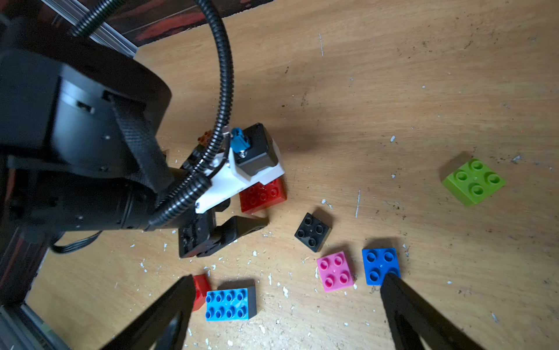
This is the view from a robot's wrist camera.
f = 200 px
The black brick at (313, 231) measures 33 mm across.
The pink brick at (335, 271) measures 32 mm across.
The range from the camera to the green brick at (473, 182) is 184 mm.
